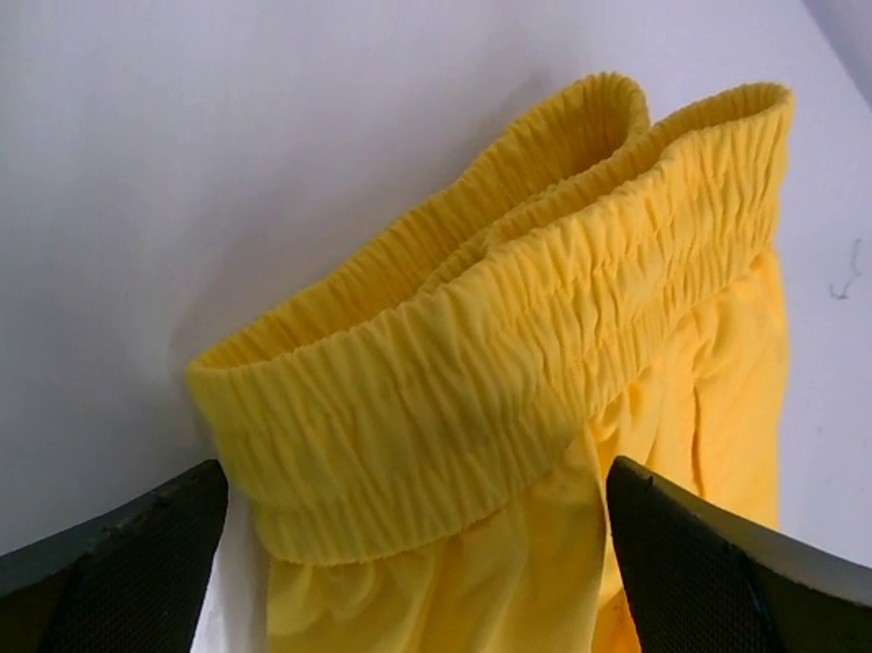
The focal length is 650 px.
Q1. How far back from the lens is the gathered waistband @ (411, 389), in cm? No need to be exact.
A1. 13 cm

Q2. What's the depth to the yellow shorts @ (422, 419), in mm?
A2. 127 mm

